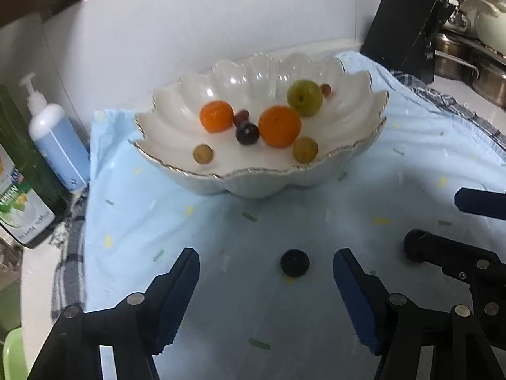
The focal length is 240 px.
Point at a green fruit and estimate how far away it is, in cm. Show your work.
Pixel: (304, 97)
Edge pixels: (291, 84), (319, 110)
Apparent size = √((319 − 291)² + (110 − 84)²) = 38 px
Physical size ≈ 4.9 cm
Depth = focal length × physical size / apparent size = 240 × 4.9 / 38 = 30.9 cm
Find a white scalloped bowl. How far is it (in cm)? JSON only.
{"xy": [358, 119], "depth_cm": 25.2}
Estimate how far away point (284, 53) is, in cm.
40.1
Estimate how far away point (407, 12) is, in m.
0.302
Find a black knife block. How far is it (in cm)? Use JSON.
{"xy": [405, 29], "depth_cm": 32.9}
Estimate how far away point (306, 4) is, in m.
0.355
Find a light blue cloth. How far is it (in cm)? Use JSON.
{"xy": [229, 315], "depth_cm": 15.6}
